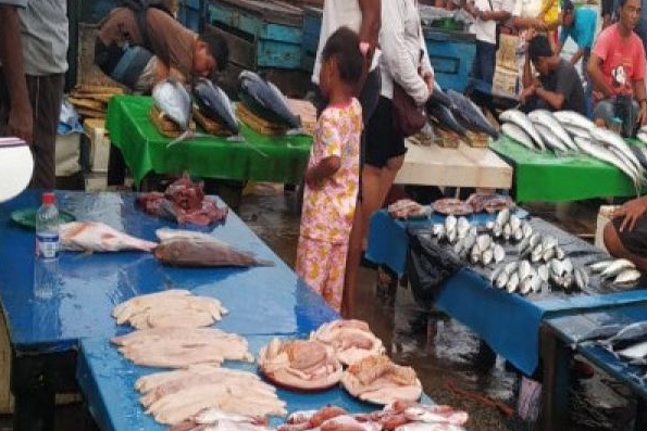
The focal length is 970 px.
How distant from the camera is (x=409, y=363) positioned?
20.1 feet

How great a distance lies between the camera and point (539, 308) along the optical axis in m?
5.12

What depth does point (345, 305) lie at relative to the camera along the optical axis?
19.7 ft

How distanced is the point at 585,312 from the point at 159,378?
8.88 ft

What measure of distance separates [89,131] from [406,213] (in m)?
2.98

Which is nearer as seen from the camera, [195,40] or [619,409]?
[619,409]

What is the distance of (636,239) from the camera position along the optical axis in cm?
606

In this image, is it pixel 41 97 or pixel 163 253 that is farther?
pixel 41 97

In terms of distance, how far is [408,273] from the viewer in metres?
6.29

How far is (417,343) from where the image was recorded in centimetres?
650

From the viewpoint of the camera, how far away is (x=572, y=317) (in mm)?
5098

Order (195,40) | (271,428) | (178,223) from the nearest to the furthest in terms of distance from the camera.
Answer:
(271,428) < (178,223) < (195,40)

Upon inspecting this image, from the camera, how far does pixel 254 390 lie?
3.37 meters

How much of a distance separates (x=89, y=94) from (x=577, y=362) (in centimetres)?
523

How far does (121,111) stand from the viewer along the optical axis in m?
7.28

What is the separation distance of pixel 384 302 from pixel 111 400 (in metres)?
4.03

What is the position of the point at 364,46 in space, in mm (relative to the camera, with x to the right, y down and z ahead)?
(244, -994, 5669)

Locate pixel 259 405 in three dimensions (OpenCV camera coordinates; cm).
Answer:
(-21, 64, 326)

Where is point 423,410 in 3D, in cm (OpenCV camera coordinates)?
(34, 66, 326)

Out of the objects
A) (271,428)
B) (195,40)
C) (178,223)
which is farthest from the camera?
(195,40)

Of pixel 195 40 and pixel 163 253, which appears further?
pixel 195 40

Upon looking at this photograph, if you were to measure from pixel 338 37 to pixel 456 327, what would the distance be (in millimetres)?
2500

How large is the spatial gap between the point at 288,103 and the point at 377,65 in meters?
1.66
